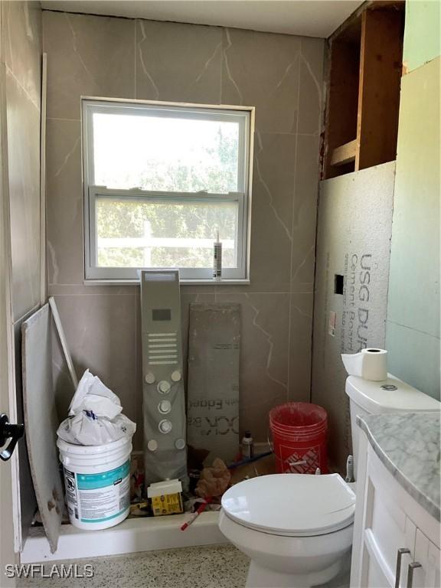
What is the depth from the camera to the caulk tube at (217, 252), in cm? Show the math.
Opposite edges: (218, 230), (217, 279)
Actual size across the view ≈ 27.4 cm
Size in pixels = sqrt((218 - 217)^2 + (279 - 230)^2) = 49 px
Focal length ≈ 460 px
Depth = focal length * actual size / size in pixels = 460 * 27.4 / 49 = 257.2 cm
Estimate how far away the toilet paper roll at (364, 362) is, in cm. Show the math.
Opposite edges: (343, 364), (387, 364)
Actual size across the view ≈ 15.6 cm
Size in pixels = 387 - 343 = 44 px
Depth = focal length * actual size / size in pixels = 460 * 15.6 / 44 = 163.1 cm
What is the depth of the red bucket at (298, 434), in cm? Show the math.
Opposite edges: (298, 402), (298, 473)
Actual size across the view ≈ 35.9 cm
Size in pixels = 473 - 402 = 71 px
Depth = focal length * actual size / size in pixels = 460 * 35.9 / 71 = 232.6 cm
